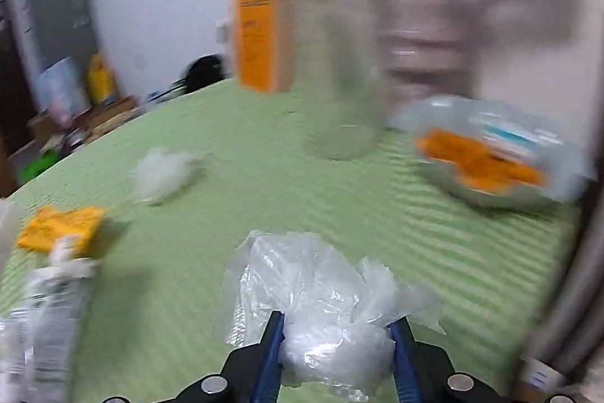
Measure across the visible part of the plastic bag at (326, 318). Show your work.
Physical size ≈ 4.3 cm
Endpoints: (300, 383), (349, 263)
Size in pixels = √((349 - 300)² + (383 - 263)²) = 130 px
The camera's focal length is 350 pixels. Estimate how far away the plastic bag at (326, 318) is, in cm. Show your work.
Depth = focal length · physical size / size in pixels = 350 · 4.3 / 130 = 11.6 cm
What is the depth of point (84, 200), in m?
0.397
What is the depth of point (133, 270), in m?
0.294
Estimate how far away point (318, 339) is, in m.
0.099
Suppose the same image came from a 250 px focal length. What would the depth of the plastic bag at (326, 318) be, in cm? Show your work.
Depth = focal length · physical size / size in pixels = 250 · 4.3 / 130 = 8.3 cm
